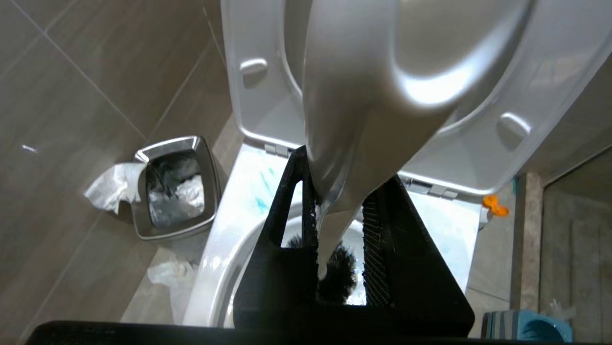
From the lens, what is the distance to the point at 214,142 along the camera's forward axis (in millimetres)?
1031

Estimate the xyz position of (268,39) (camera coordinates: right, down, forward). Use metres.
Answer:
(-0.043, -0.150, 0.356)

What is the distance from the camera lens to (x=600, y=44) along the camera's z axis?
258 millimetres

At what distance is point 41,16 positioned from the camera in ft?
1.532

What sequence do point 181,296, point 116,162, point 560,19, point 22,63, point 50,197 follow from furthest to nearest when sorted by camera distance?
point 181,296 → point 116,162 → point 50,197 → point 22,63 → point 560,19

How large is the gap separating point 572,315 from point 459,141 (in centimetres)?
60.3

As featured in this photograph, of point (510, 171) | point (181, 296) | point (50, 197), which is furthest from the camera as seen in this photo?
point (181, 296)

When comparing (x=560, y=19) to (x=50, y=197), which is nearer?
(x=560, y=19)

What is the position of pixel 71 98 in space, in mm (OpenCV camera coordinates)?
(-408, -128, 543)

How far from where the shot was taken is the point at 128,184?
2.132 ft

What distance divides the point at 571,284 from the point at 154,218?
1.022 meters

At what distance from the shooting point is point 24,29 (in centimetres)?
45.2

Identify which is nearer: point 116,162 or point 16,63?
point 16,63

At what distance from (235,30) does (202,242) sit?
48.5 cm

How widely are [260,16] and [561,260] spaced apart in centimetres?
96.0

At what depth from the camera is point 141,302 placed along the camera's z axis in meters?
0.852

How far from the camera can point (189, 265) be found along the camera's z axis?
0.878m

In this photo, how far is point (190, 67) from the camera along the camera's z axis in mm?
813

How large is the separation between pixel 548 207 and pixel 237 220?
891 millimetres

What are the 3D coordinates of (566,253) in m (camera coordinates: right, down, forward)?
(0.696, 0.216, 0.832)

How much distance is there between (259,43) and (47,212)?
1.648ft

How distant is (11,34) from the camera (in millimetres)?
439

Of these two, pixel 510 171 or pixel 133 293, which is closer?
pixel 510 171
